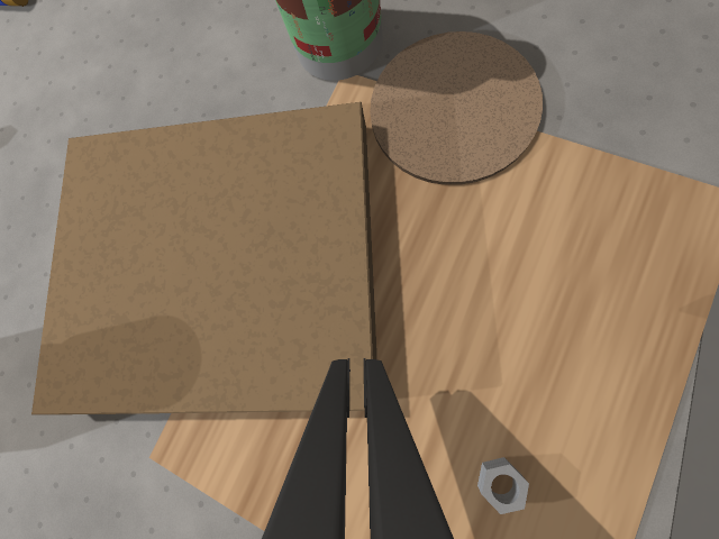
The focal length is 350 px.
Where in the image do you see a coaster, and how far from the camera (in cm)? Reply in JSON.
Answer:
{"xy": [456, 108], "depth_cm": 20.7}

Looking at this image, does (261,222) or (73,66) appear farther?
(73,66)

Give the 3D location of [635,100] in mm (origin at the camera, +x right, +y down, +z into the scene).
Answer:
(158, -97, 199)

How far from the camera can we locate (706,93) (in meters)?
0.19

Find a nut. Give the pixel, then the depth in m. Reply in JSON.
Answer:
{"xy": [506, 499], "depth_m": 0.165}

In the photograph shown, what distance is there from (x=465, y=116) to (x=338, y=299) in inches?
5.20

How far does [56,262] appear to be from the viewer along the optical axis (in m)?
0.20

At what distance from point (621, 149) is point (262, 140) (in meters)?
0.20

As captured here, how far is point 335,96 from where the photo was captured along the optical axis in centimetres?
22.4

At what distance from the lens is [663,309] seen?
0.576 ft

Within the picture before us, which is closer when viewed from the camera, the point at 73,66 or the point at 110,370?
the point at 110,370

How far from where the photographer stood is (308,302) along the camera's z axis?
175mm

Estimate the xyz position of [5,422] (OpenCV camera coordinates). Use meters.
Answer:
(-0.219, 0.095, 0.214)

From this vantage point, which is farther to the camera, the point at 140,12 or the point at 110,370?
the point at 140,12

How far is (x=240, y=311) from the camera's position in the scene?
17.9 cm

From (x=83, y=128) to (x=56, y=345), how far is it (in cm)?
15.7

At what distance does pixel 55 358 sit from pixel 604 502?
288mm

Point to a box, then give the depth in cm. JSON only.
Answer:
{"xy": [210, 267], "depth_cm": 18.6}

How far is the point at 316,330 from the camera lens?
0.564ft

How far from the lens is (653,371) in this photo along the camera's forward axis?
6.74 inches
